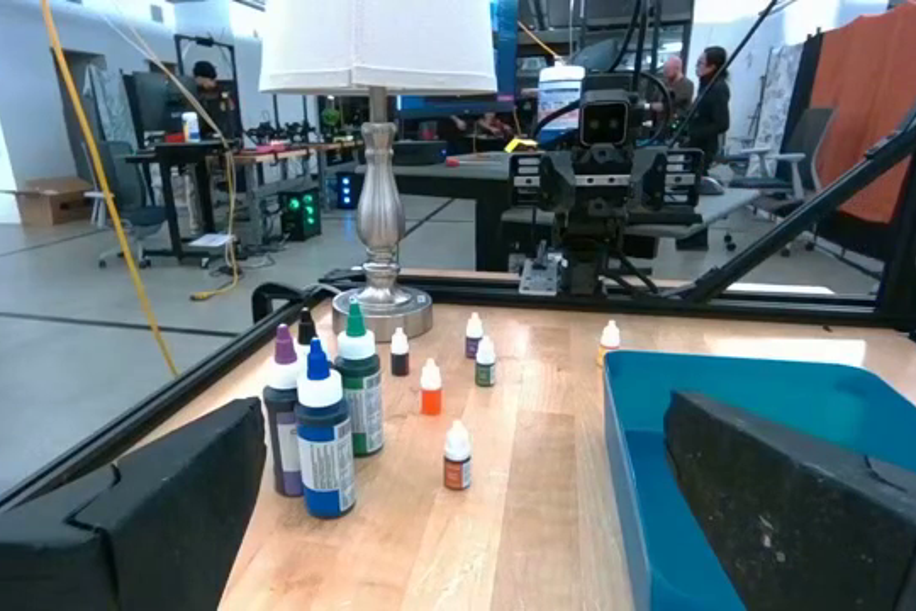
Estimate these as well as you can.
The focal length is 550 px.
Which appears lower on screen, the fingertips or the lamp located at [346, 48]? the fingertips
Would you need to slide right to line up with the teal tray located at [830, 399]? yep
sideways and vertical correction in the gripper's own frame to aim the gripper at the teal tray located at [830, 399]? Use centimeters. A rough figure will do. right by 29, down by 14
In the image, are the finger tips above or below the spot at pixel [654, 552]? above
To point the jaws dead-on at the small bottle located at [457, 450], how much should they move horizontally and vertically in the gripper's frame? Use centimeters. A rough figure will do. right by 2, down by 17
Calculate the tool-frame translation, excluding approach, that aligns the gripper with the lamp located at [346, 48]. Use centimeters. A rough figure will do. left by 7, up by 11
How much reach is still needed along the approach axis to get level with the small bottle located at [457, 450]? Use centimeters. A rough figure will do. 23
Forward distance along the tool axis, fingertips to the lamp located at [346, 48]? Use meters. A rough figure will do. 0.42
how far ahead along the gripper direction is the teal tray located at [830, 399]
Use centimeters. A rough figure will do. 25
